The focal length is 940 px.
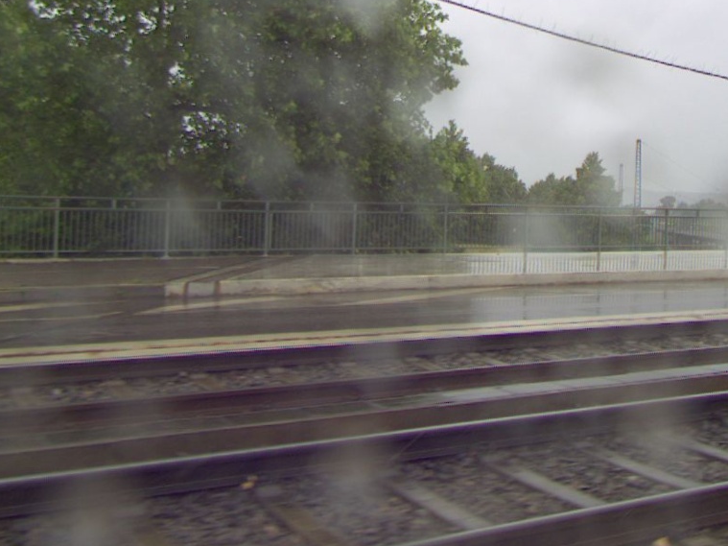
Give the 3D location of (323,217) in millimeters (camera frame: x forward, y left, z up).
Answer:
(25162, 1051, 1450)

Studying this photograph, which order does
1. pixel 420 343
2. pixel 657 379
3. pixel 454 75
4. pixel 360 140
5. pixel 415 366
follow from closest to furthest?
1. pixel 657 379
2. pixel 415 366
3. pixel 420 343
4. pixel 360 140
5. pixel 454 75

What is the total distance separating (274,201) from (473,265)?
6.07 m

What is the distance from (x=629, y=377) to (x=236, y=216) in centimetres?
1660

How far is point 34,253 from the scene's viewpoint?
19.0m

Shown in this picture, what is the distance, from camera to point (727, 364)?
739 cm

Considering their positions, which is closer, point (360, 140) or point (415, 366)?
point (415, 366)

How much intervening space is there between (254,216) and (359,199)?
2.65 metres

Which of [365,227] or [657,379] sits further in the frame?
[365,227]

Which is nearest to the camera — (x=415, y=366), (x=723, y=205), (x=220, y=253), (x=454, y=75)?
(x=415, y=366)

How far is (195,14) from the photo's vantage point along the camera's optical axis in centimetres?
1798

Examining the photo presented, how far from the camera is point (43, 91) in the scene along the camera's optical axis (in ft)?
60.2

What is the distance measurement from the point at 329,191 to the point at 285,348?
1508 cm

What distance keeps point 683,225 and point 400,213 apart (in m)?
9.16

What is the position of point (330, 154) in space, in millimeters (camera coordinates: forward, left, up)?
(22636, 792, 2740)

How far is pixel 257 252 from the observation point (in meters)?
20.7

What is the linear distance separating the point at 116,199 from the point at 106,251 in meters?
1.53

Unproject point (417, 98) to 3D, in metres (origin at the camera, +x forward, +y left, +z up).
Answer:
(24.41, -1.40, 4.40)

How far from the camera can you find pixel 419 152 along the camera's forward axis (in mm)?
22352

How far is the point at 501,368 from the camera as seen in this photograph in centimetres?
756

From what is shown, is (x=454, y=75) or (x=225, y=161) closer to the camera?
(x=225, y=161)

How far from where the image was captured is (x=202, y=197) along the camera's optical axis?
24987 mm

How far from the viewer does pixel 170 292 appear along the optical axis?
15937mm
